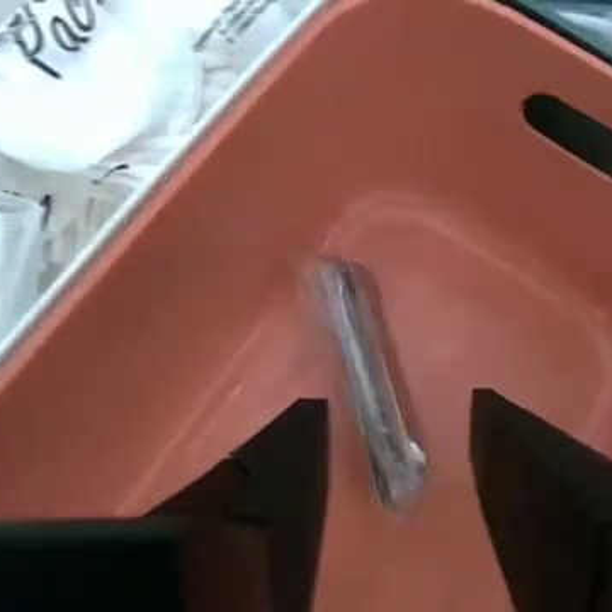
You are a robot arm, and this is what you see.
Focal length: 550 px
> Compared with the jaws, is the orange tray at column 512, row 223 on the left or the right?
Right.
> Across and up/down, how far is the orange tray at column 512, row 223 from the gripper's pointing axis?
Right 1.8in, then up 0.8in.
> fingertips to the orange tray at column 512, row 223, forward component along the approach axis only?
3.4in.
